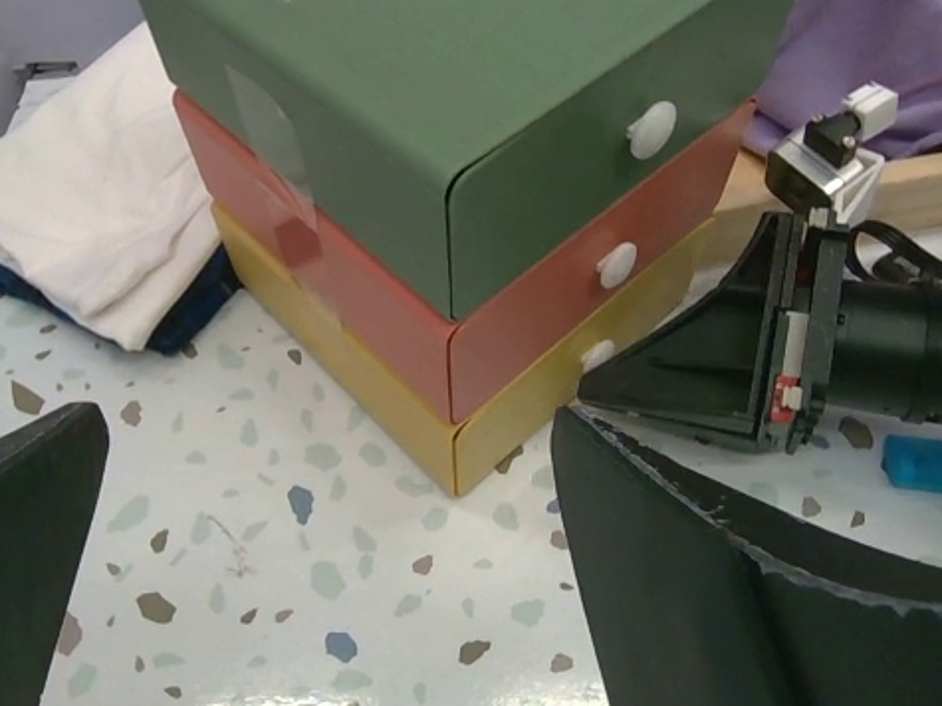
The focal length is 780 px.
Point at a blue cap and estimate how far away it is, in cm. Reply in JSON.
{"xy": [915, 461], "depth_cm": 36.1}
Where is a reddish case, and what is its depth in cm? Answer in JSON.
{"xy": [457, 361], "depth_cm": 28.6}
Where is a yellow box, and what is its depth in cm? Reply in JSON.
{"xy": [457, 455], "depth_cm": 34.5}
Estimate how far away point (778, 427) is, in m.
0.316
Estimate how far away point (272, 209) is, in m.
0.345
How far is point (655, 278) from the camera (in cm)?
38.0
